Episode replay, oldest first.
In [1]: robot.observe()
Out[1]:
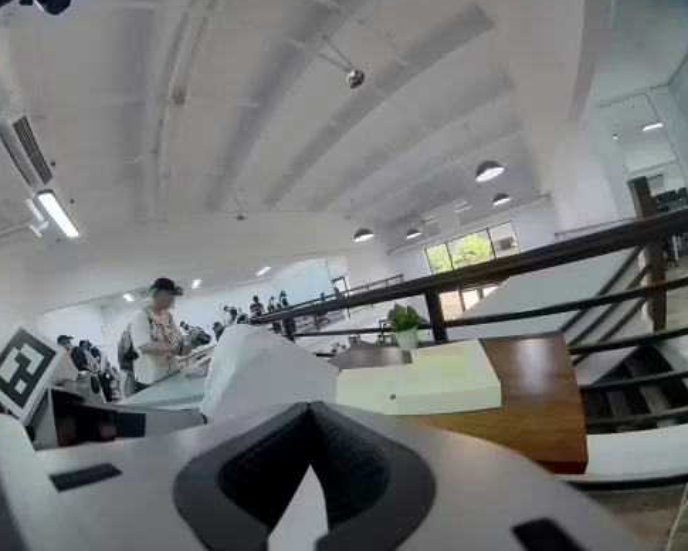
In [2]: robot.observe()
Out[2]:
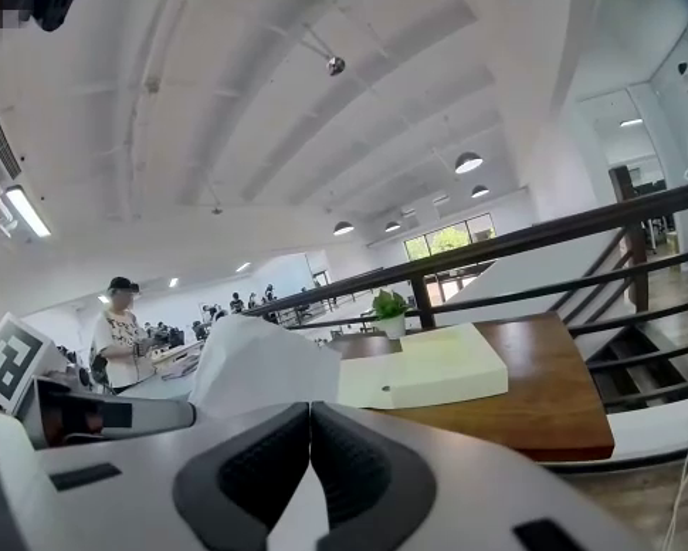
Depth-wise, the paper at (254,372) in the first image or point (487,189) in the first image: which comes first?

the paper at (254,372) in the first image

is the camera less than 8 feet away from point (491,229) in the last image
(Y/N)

N

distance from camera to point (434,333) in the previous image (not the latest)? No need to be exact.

3 feet

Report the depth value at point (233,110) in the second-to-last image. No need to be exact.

7 feet

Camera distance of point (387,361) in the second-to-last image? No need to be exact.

3 feet

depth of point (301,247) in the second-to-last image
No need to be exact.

17 feet

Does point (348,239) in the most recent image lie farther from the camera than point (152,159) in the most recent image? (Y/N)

Y

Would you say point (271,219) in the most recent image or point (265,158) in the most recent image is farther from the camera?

point (271,219) in the most recent image

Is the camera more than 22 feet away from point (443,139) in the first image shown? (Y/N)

N

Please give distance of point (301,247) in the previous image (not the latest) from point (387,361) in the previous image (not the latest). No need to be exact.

15 feet

